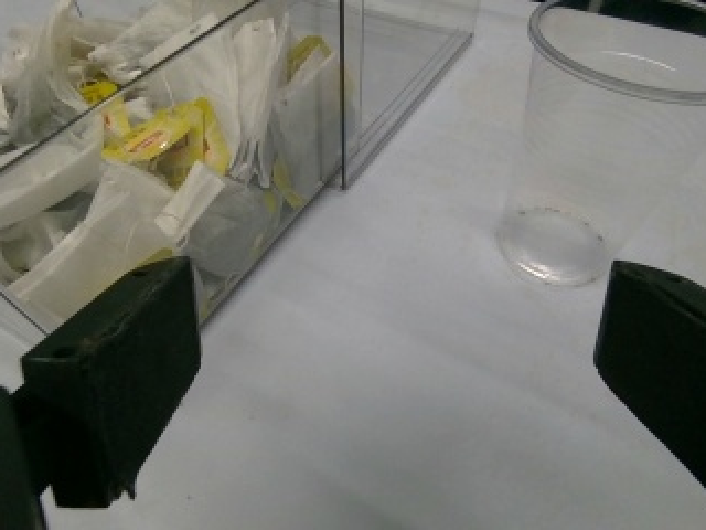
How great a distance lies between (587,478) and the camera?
6.23 inches

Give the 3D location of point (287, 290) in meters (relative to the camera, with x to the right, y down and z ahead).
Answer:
(-0.027, 0.011, 0.203)

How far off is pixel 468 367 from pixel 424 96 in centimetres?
18.1

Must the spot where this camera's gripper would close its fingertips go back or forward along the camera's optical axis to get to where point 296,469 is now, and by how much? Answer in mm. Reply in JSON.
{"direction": "forward", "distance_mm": 47}

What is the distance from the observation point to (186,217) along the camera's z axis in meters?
0.161

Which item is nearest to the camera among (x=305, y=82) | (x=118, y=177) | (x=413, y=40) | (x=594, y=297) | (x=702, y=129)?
(x=702, y=129)

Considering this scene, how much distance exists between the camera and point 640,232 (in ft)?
0.737

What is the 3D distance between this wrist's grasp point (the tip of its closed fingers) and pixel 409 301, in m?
0.090

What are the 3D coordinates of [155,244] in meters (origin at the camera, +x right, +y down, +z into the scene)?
(-0.062, -0.007, 0.152)

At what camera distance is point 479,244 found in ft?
0.722

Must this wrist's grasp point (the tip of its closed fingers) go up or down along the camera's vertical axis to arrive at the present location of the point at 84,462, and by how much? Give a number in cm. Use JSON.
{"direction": "down", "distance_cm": 2.0}

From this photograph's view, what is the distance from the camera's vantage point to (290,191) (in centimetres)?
20.7

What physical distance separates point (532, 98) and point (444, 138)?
0.114 meters

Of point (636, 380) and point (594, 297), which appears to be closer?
point (636, 380)

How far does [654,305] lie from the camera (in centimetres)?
7.7

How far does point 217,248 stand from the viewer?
177 mm

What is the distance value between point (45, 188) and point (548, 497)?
184 millimetres

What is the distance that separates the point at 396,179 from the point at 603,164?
0.376 ft

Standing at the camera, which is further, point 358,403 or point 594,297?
point 594,297

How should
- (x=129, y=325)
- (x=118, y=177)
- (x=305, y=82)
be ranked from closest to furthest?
(x=129, y=325) < (x=118, y=177) < (x=305, y=82)

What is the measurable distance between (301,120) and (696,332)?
155mm

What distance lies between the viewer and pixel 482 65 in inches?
12.58

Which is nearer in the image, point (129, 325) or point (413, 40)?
point (129, 325)

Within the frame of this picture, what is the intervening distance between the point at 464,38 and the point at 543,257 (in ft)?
0.664

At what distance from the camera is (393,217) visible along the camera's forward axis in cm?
23.0

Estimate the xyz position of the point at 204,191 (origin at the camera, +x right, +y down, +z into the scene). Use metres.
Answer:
(-0.050, -0.025, 0.162)

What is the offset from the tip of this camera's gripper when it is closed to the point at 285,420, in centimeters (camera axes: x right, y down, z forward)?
(-3.3, 4.9, 5.7)
